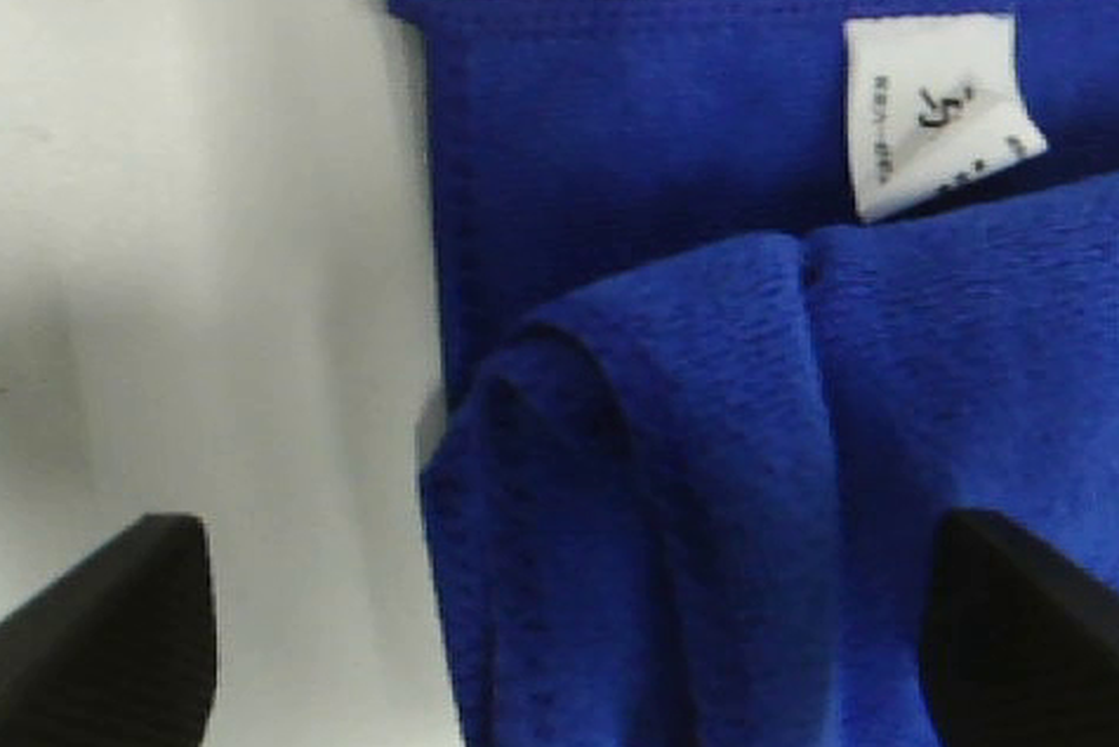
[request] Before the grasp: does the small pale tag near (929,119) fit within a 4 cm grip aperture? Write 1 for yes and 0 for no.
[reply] 1
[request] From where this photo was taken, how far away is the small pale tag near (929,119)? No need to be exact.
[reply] Its depth is about 0.16 m.
